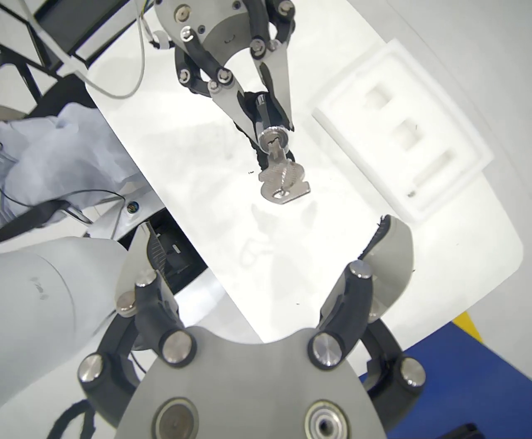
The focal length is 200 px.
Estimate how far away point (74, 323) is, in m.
0.301
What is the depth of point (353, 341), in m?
0.061
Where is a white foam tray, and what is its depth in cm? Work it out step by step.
Position in the image: (402, 153)
Endpoints: (360, 169), (447, 93)
Apparent span = sqrt((447 - 360)^2 + (169 - 93)^2) = 116 px
Actual span: about 21.7 cm
Distance from the camera = focal length * actual span / apparent span = 200 * 21.7 / 116 = 37.4 cm
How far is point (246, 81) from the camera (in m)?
0.433
